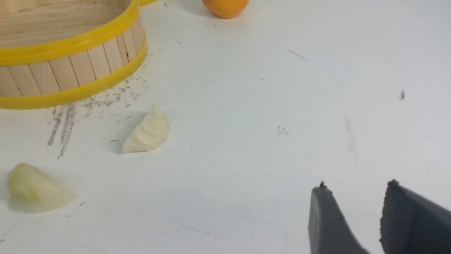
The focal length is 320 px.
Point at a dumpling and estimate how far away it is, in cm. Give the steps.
Location: (148, 137)
Opposite edges: (136, 152), (165, 115)
Apparent size = sqrt((165 - 136)^2 + (152 - 115)^2) = 47 px
Real size ≈ 4.4 cm
Distance = focal length * real size / apparent size = 320 * 4.4 / 47 = 30.0 cm
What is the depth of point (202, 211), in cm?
24.8
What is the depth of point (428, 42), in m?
0.441
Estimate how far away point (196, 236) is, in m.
0.233
